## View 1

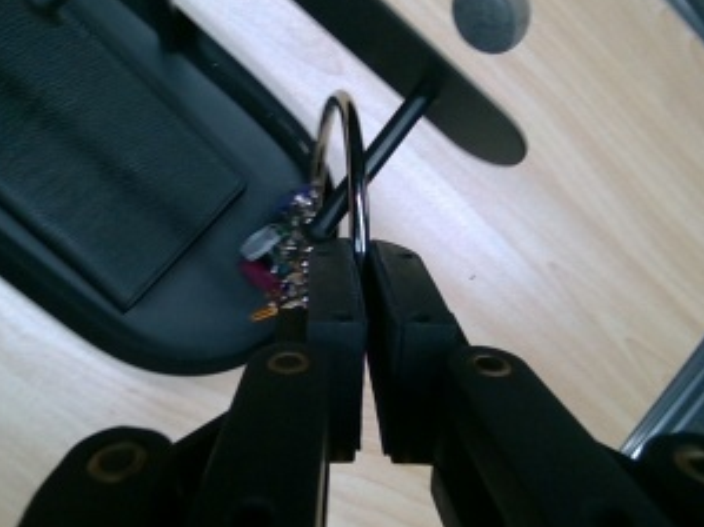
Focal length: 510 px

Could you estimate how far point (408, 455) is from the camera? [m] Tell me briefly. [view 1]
0.084 m or so.
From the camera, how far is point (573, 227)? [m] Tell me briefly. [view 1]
Close to 0.335 m.
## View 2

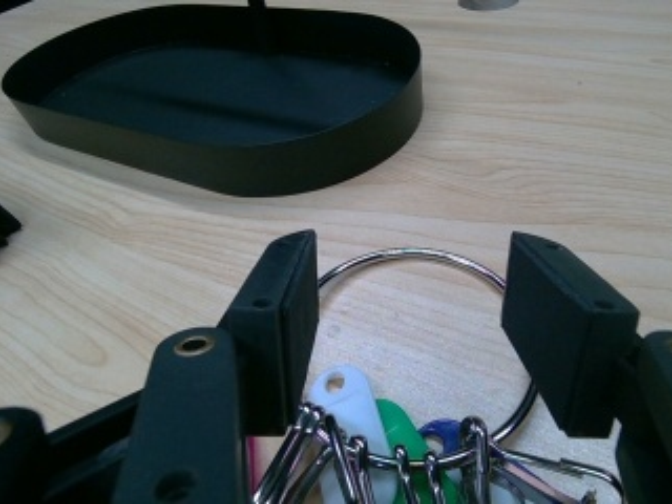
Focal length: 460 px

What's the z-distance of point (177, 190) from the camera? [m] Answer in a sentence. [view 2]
That's 0.246 m.
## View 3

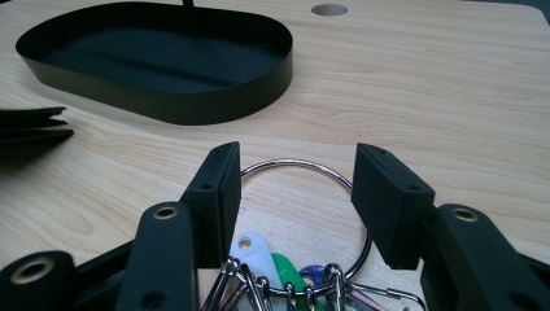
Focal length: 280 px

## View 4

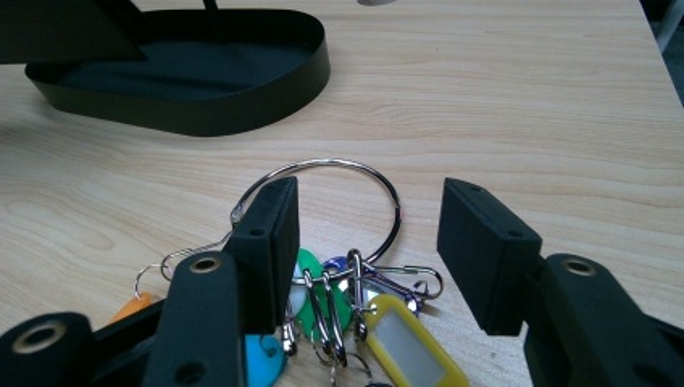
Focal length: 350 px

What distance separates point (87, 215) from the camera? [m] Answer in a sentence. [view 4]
That's 0.207 m.
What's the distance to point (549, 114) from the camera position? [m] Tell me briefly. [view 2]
0.239 m, roughly.
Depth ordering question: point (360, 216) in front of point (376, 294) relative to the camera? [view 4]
nope
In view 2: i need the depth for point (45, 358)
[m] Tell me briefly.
Approximately 0.182 m.
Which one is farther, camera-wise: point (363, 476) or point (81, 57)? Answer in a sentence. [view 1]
That's point (363, 476).
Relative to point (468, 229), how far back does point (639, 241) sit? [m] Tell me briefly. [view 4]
Approximately 0.062 m.
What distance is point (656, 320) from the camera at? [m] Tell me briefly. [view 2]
About 0.144 m from the camera.
